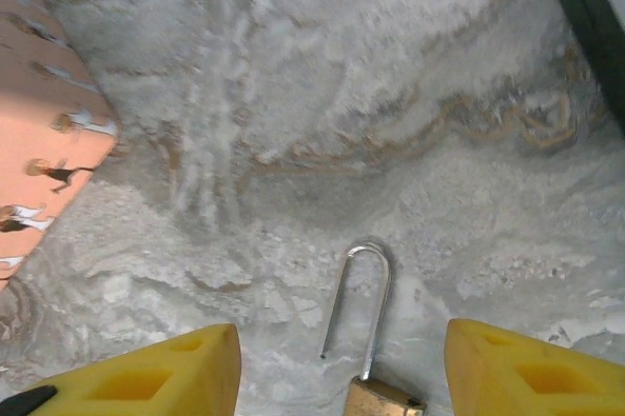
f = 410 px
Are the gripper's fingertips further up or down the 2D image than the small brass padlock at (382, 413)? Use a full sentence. The gripper's fingertips are further up in the 2D image.
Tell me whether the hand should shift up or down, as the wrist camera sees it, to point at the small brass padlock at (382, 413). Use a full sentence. For the jaws to point directly at the small brass padlock at (382, 413), the camera frame direction is down.
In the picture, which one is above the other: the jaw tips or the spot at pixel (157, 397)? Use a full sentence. In the picture, the jaw tips are above the spot at pixel (157, 397).
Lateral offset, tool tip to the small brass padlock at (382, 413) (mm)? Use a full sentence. Seen from the wrist camera, the small brass padlock at (382, 413) is offset from the fingertips by 15 mm right.
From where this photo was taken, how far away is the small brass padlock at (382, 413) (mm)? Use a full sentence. The small brass padlock at (382, 413) lies at roughly 151 mm from the camera.
